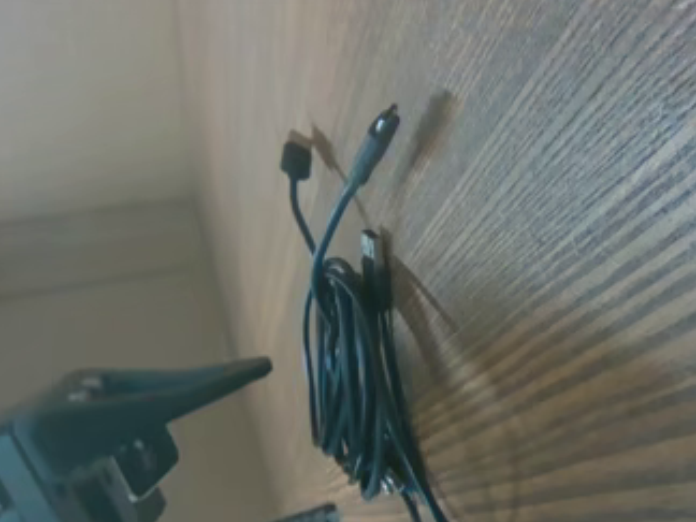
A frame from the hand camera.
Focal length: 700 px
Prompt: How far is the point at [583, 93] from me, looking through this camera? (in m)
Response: 0.139

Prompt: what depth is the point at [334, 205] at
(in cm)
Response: 34.2

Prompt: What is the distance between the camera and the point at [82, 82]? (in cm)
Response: 84.5

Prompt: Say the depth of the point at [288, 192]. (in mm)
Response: 436

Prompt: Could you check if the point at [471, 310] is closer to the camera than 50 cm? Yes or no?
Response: Yes

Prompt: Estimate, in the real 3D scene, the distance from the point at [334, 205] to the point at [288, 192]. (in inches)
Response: 3.9

